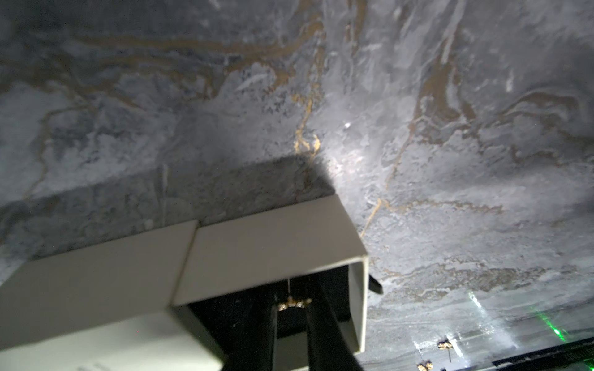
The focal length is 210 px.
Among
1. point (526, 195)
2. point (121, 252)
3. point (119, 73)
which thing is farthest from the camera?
point (526, 195)

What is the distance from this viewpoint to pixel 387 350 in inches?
7.56

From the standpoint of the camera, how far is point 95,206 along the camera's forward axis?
0.082 metres

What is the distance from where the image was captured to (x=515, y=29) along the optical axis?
0.066m

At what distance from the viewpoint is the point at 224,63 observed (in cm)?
6.2

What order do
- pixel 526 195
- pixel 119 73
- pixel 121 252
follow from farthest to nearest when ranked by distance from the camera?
pixel 526 195, pixel 121 252, pixel 119 73

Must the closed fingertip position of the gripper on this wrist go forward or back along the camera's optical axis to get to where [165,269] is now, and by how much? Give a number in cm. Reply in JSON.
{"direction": "back", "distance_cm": 2.2}

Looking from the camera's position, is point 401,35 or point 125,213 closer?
point 401,35

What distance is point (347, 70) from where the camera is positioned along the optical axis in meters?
0.067

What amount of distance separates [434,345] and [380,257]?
158 mm

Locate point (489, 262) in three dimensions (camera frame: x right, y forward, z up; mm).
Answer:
(126, 133, -52)

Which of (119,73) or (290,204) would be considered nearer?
(119,73)

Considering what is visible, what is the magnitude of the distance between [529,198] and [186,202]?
0.546 ft

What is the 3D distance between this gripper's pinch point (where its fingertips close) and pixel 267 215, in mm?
37

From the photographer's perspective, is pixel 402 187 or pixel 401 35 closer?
pixel 401 35

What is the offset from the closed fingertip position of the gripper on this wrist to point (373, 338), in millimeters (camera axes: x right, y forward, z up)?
(68, 80, -78)

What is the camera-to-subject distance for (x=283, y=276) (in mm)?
63

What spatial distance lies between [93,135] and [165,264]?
4.7cm

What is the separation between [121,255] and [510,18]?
156 millimetres

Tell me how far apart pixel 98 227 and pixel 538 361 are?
472 millimetres

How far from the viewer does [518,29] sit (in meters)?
0.066

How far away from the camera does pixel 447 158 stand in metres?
0.088

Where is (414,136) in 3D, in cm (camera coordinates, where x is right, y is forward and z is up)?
(4.8, 8.1, 1.5)

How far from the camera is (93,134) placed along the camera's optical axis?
0.068m

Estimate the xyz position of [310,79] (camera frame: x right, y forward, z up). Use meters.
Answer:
(0.006, 0.067, 0.029)

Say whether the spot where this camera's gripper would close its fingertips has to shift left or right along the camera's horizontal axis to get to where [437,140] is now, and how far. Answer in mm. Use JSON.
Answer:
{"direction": "right", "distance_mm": 58}

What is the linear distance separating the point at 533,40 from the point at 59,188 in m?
0.172
